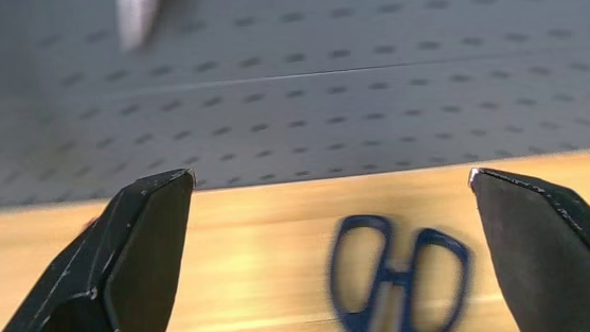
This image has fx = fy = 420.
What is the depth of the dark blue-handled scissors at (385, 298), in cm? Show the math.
True span ≈ 7.2 cm
Opposite edges: (329, 284), (458, 316)
Span in pixels = √((458 − 329)² + (316 − 284)²) = 133 px
Distance = focal length × true span / span in pixels = 420 × 7.2 / 133 = 22.7 cm
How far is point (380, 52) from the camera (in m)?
0.227
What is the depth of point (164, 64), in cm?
22.1
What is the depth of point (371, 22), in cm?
21.3
